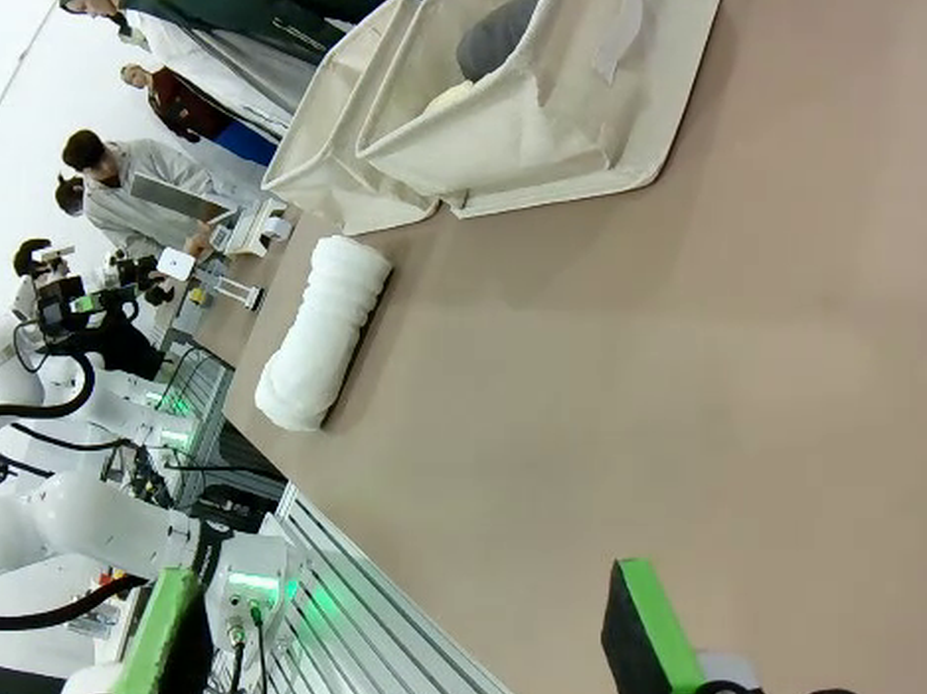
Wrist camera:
Q: Check the length of the white towel. In cm, please.
A: 20.7
Q: How wide is the white towel, for grasping purposes (cm)?
A: 7.0
Q: How far off is the white towel from whoever took this picture (cm)?
A: 73.1
